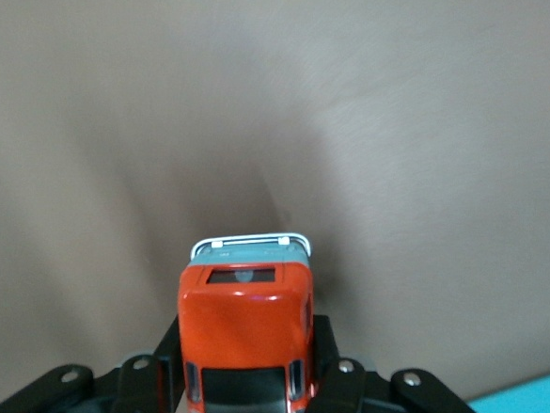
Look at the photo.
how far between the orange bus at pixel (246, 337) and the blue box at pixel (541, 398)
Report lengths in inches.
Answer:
I get 7.0 in.
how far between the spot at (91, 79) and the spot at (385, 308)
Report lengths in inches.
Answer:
I get 7.6 in.
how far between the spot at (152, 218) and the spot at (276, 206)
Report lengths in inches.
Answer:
I get 2.6 in.
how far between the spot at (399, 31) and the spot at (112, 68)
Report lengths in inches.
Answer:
I get 5.6 in.
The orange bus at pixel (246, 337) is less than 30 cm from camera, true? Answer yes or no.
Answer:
Yes.
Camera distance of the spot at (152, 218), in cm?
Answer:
Depth: 19.3 cm.
